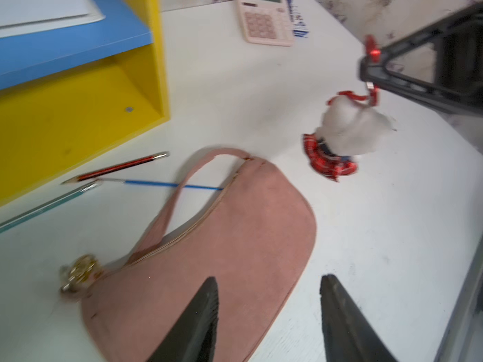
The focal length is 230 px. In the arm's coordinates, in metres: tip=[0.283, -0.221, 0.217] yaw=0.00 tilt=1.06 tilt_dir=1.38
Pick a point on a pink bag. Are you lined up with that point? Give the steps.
Pink bag: pixel (247, 245)
Where the gripper would land if it went straight down: (214, 302)
Offset right in the picture ≈ 0.029 m
Offset up in the picture ≈ 0.055 m
Picture right, in the arm's axes = (cos(yaw), sin(yaw)) = (cos(0.00), sin(0.00)) = (1.000, 0.000)
Picture up, in the arm's axes = (-sin(yaw), cos(yaw)) = (0.000, 1.000)
Move = offset right × picture right + offset up × picture up = 0.029 × (1.000, 0.000) + 0.055 × (0.000, 1.000) = (0.029, 0.055) m
Target = tip + move = (0.283, -0.221) + (0.029, 0.055) = (0.312, -0.166) m
Length of the move = √(0.029² + 0.055²) = 0.062 m
Lined up (within 0.02 m)? 0.062 ≥ 0.02, so no
